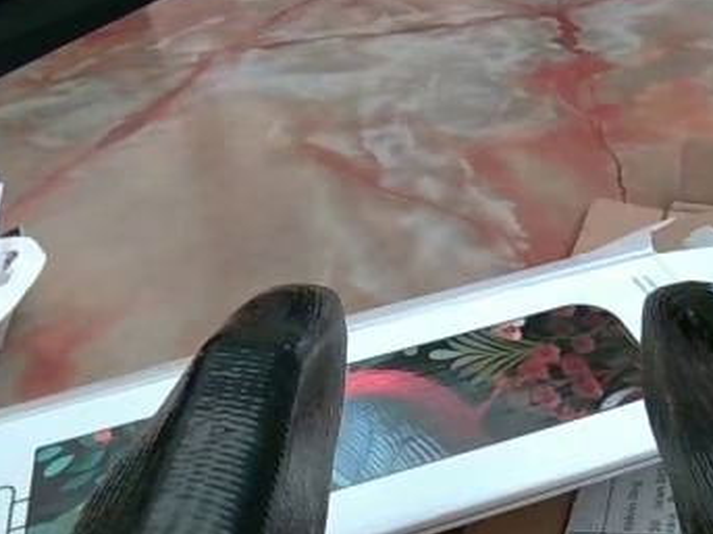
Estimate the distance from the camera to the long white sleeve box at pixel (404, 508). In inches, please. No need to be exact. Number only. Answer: 7
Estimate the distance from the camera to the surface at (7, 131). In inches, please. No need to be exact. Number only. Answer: 19
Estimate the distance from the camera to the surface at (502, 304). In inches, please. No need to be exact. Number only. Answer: 8
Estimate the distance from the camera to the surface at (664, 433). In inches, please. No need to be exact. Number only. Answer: 4
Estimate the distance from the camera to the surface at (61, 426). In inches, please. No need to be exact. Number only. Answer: 8
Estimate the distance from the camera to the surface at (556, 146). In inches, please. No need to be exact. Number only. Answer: 15
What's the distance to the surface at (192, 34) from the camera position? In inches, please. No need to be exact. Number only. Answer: 24
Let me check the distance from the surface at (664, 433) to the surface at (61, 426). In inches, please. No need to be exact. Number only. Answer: 6
